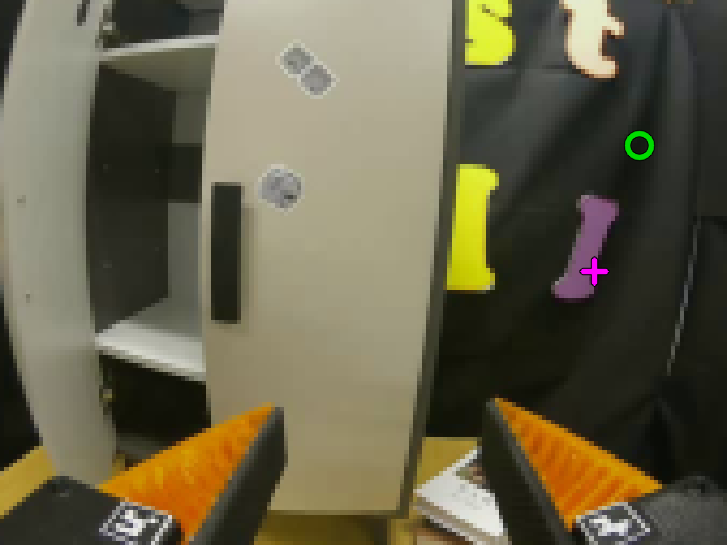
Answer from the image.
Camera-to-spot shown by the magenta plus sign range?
I'd say 99.3 centimeters.

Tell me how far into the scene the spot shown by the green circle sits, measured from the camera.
Somewhere near 91.0 centimeters.

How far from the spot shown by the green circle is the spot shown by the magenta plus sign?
Roughly 39.9 centimeters.

